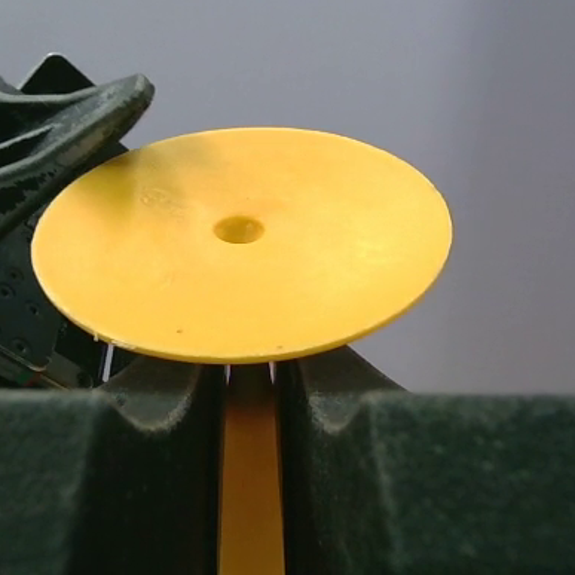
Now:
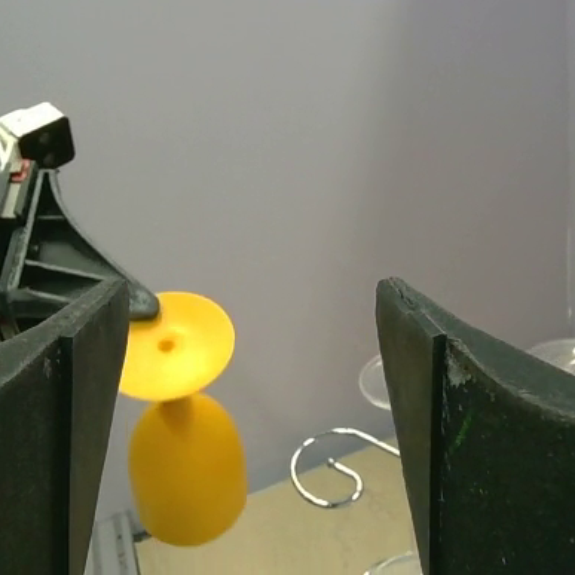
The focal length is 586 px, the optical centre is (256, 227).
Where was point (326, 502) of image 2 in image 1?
out of view
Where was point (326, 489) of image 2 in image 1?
out of view
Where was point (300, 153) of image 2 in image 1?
hidden
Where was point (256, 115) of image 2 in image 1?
hidden
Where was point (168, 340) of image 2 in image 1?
moved
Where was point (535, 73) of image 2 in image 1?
out of view
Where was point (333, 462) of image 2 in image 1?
out of view
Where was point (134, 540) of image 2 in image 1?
out of view
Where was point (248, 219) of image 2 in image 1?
hidden
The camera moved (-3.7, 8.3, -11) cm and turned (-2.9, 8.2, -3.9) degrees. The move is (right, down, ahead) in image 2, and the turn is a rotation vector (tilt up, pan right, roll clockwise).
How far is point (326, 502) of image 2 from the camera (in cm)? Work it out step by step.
In image 1: out of view, so can't triangulate
Depth by eye ≈ 73.7 cm
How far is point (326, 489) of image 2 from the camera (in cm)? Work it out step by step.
In image 1: out of view, so can't triangulate
Depth by eye ≈ 76.3 cm
